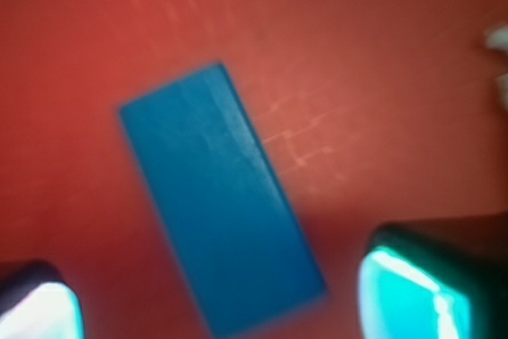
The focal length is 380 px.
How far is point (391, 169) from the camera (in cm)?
9.9
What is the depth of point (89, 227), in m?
0.10
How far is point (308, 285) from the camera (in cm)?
9.6
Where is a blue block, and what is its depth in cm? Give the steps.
Position in the image: (240, 248)
Opposite edges: (166, 87), (273, 319)
Apparent span = sqrt((273 - 166)^2 + (319 - 87)^2) = 255 px
Real span ≈ 6.6 cm
Depth = focal length * real span / apparent span = 380 * 6.6 / 255 = 9.8 cm
